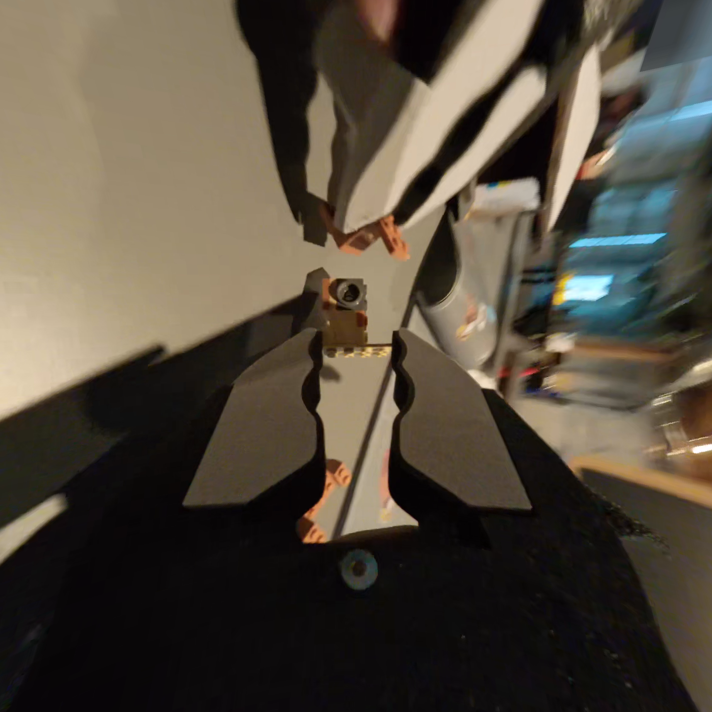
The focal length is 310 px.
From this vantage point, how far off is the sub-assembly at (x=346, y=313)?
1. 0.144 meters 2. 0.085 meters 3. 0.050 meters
1. 0.144 meters
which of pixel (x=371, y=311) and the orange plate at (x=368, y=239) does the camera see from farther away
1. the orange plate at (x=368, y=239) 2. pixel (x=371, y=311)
2. pixel (x=371, y=311)
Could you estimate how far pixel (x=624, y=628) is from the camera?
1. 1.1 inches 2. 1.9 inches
2. 1.9 inches
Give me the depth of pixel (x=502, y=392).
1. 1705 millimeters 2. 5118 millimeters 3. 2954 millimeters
1. 1705 millimeters
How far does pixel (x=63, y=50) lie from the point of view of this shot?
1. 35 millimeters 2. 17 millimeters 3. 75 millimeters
3. 75 millimeters
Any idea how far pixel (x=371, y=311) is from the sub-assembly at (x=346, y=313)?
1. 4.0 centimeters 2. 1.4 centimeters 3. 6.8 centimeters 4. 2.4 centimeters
3. 6.8 centimeters
